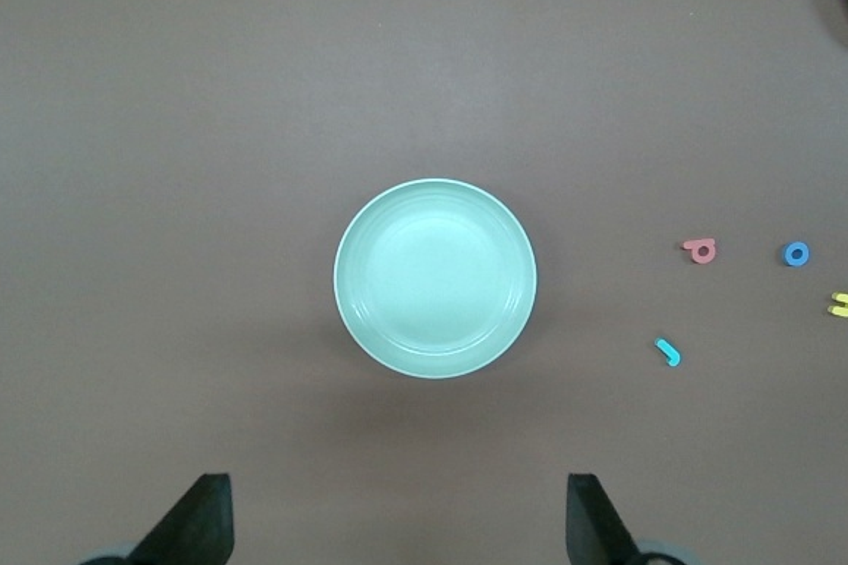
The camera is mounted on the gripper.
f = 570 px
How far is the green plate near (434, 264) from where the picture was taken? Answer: Its depth is about 57.3 centimeters.
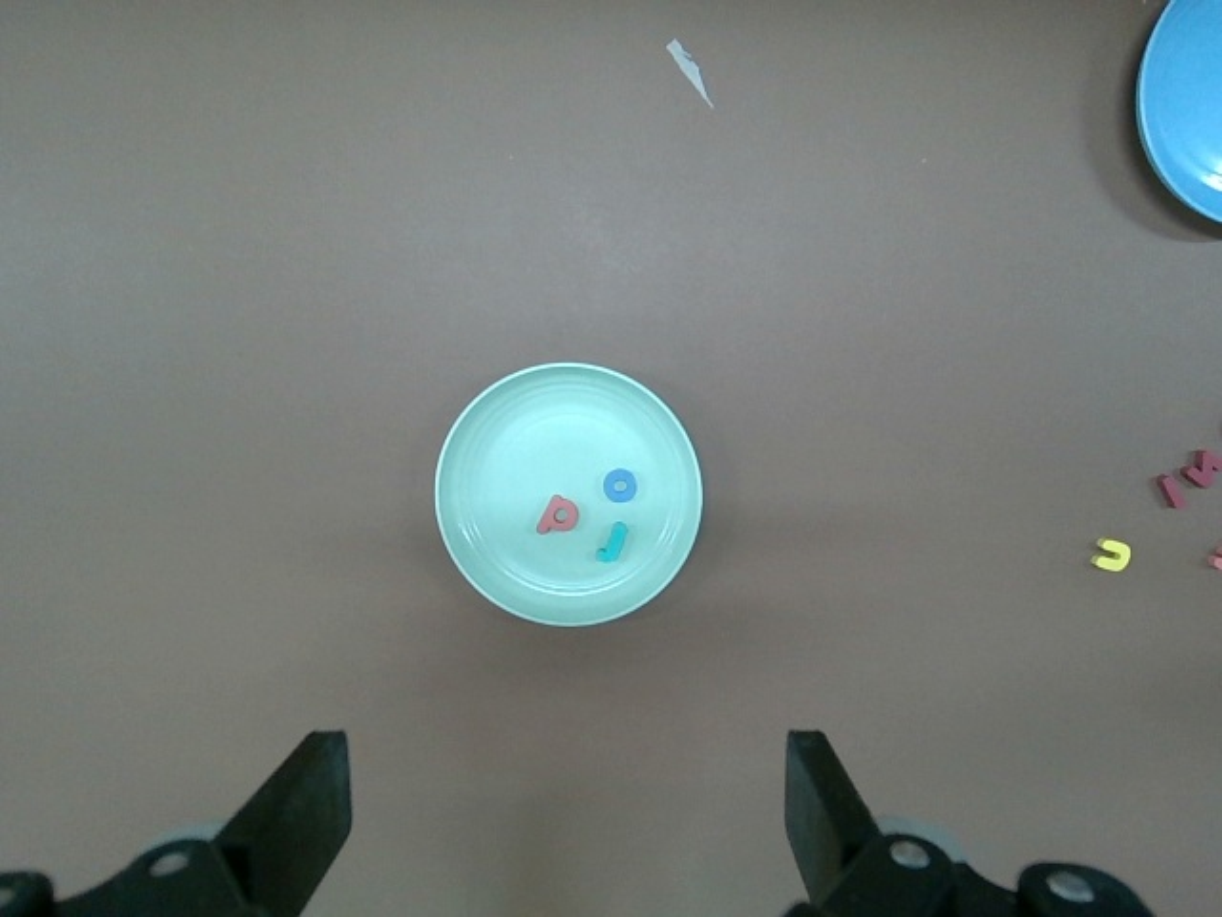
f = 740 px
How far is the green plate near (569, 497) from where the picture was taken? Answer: Its depth is about 56.9 centimeters.
